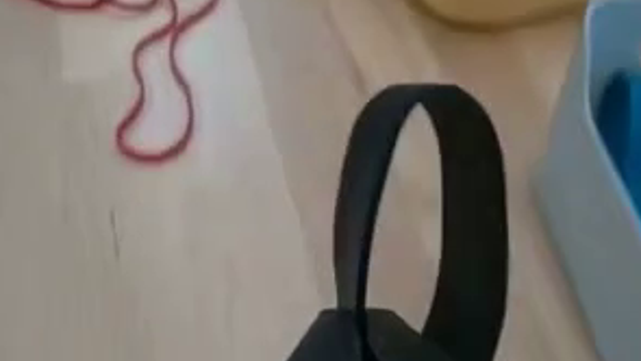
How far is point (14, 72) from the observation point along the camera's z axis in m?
0.33

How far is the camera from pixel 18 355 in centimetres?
23.5

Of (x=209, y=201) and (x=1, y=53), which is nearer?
(x=209, y=201)

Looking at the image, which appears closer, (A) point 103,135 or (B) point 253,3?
(A) point 103,135

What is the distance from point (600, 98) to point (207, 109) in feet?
0.56

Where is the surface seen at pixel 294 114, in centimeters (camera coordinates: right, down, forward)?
(-1.3, -3.1, 33.6)

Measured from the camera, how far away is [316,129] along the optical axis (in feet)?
1.09

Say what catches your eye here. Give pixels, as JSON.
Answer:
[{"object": "black rubber band", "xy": [424, 198]}]

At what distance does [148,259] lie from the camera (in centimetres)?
26.9

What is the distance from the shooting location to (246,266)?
273mm

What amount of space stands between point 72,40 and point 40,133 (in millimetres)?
69

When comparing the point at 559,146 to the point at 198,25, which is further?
the point at 198,25

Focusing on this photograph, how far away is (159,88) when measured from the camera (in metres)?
0.34

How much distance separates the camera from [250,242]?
0.28m

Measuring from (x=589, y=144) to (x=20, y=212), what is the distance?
0.22 meters

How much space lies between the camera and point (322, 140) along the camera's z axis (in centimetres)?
32.7

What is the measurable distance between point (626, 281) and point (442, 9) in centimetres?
19.9

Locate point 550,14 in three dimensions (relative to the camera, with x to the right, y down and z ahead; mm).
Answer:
(129, -93, 412)
